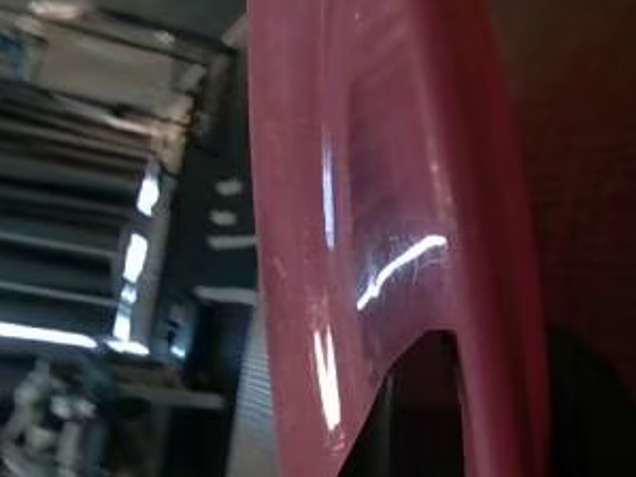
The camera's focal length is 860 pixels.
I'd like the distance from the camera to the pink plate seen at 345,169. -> Around 18.9cm
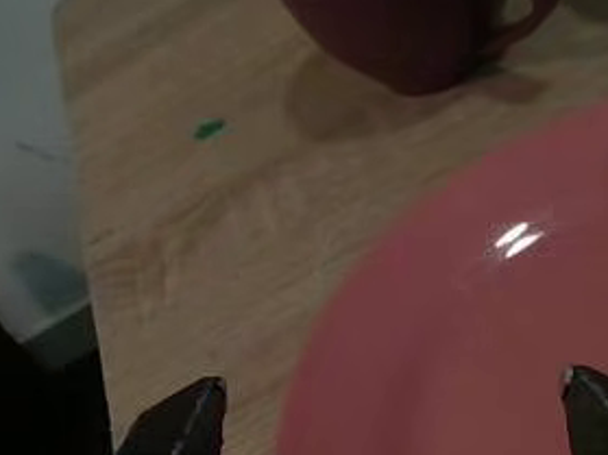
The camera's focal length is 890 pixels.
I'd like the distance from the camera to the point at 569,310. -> Around 25.0cm
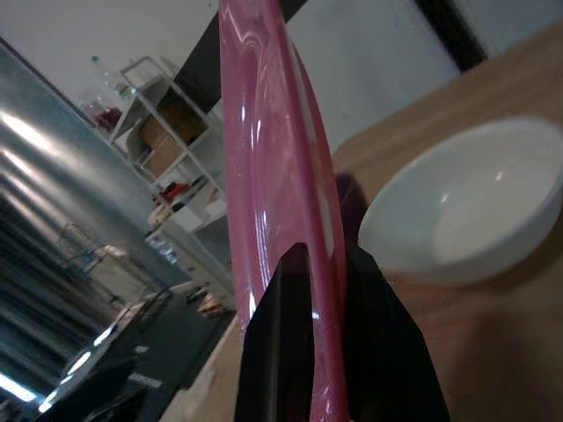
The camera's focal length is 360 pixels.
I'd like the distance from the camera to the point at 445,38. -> Around 80.7cm
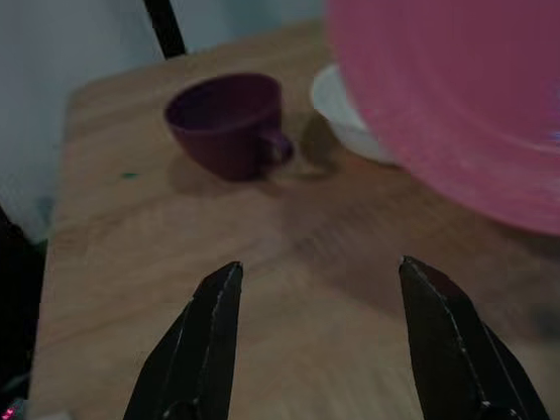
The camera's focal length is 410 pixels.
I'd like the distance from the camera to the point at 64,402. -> Around 22.7cm
